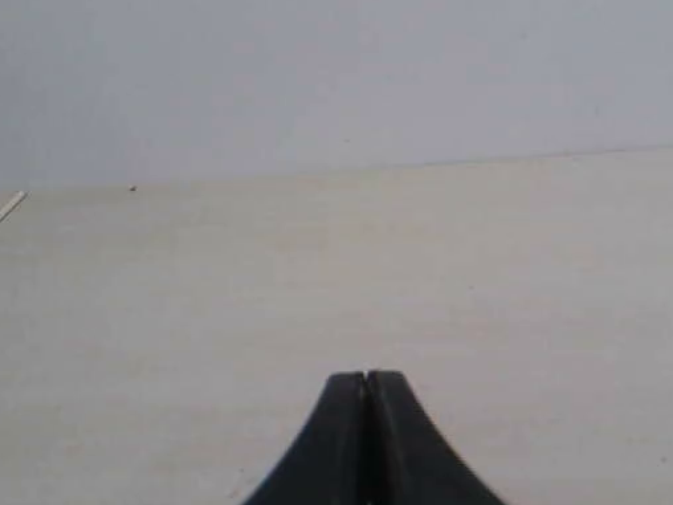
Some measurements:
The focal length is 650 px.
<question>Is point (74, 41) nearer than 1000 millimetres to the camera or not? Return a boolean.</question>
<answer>true</answer>
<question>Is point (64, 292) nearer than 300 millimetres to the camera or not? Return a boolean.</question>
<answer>false</answer>
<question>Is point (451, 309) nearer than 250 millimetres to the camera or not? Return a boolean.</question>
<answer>false</answer>
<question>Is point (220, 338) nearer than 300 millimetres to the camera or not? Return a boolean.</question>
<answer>false</answer>
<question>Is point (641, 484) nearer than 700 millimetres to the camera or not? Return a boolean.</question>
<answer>true</answer>
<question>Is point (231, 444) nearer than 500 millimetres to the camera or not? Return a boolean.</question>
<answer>true</answer>
